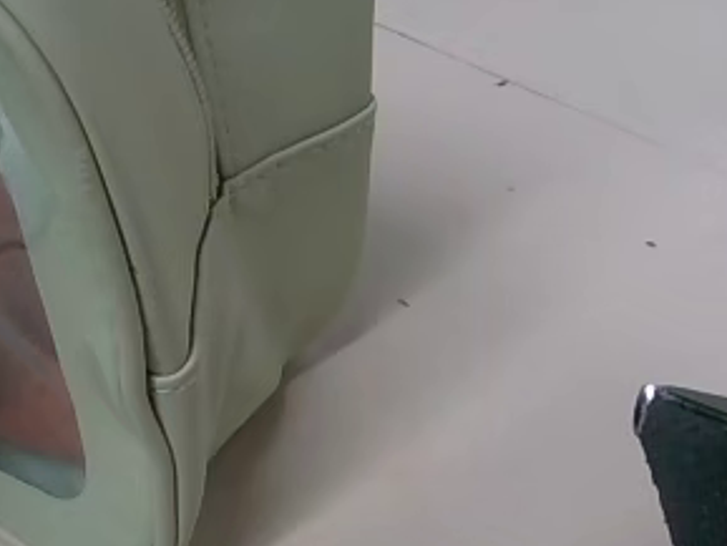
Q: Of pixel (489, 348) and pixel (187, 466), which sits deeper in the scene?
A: Pixel (489, 348), by depth.
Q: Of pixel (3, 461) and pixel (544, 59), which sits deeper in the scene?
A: Pixel (544, 59), by depth.
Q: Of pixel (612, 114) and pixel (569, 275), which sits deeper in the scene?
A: Pixel (612, 114), by depth.
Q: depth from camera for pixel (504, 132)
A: Close to 32.7 cm.
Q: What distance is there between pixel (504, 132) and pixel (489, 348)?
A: Around 9.5 cm.
